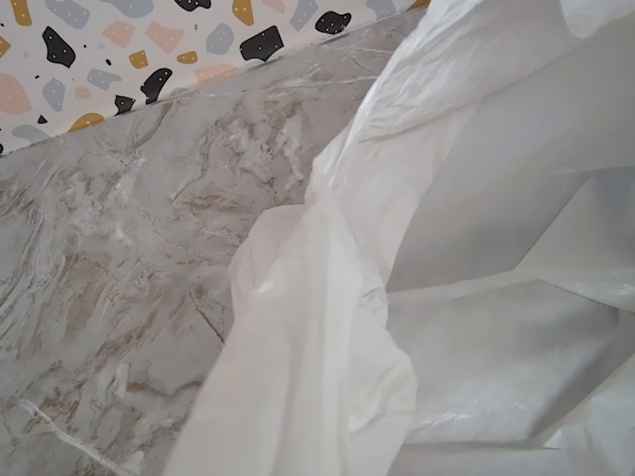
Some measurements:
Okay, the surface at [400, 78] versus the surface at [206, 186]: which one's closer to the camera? Pretty sure it's the surface at [400, 78].
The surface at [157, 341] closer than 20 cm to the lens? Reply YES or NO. NO
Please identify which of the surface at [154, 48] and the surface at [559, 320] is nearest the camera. The surface at [559, 320] is closer.
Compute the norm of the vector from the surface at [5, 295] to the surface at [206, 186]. Estimated: 23.9 cm.
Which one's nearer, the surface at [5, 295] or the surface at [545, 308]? Closer: the surface at [545, 308]
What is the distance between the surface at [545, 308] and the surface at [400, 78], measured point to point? I get 27.2 cm.
